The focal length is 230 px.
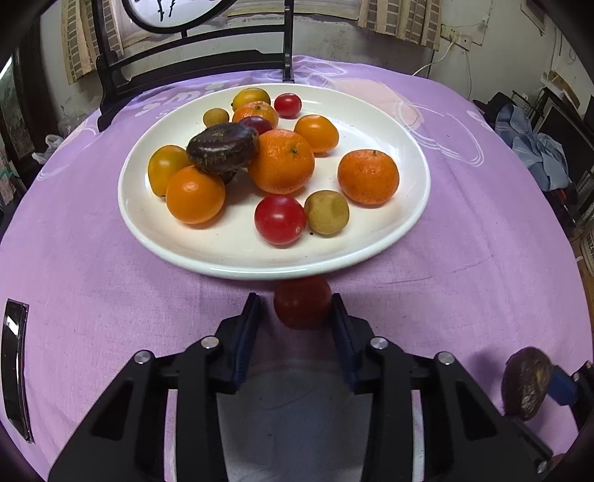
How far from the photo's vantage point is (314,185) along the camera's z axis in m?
0.170

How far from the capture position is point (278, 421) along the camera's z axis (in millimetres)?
92

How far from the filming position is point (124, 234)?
14.6 centimetres

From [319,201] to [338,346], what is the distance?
0.077 metres

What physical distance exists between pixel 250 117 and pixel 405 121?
0.681ft

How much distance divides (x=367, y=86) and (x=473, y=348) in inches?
14.65

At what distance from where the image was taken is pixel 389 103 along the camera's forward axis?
26.2 cm

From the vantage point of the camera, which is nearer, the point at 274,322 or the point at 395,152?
the point at 274,322

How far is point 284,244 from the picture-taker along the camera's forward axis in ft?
0.420

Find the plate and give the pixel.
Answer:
(237, 259)

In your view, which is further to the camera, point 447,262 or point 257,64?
point 257,64

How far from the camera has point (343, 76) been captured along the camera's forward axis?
1.026ft

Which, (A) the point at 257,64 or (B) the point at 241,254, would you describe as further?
(A) the point at 257,64

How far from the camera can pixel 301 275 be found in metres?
0.099

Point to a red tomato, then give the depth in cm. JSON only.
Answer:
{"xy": [303, 302], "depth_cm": 10.4}

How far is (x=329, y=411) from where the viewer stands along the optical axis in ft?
0.313

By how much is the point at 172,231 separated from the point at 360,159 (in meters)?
0.133

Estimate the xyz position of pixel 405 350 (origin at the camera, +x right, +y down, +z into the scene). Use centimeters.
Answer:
(6.6, 6.2, 11.2)

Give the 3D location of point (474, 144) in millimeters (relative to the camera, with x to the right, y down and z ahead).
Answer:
(265, -146, 233)
